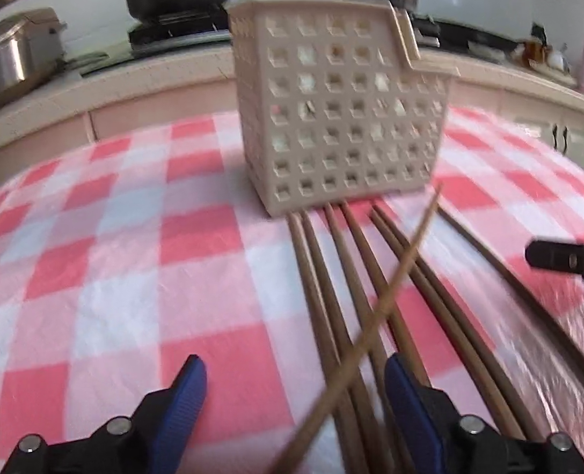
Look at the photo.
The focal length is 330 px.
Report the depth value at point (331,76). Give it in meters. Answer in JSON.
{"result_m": 0.181}
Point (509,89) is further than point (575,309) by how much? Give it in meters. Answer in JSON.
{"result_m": 0.367}
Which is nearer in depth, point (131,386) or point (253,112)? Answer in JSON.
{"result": "point (131,386)"}
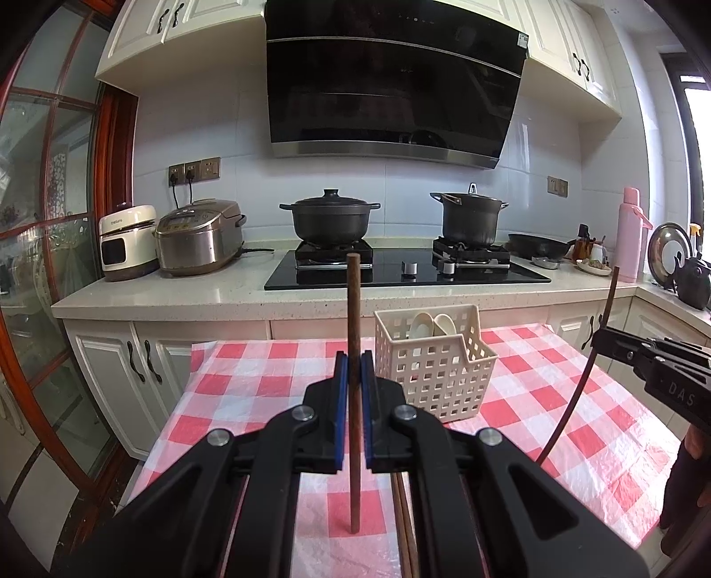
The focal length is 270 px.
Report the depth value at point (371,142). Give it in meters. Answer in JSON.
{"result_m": 0.892}
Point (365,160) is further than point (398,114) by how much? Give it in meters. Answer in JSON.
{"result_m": 0.204}
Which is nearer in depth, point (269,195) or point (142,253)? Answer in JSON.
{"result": "point (142,253)"}
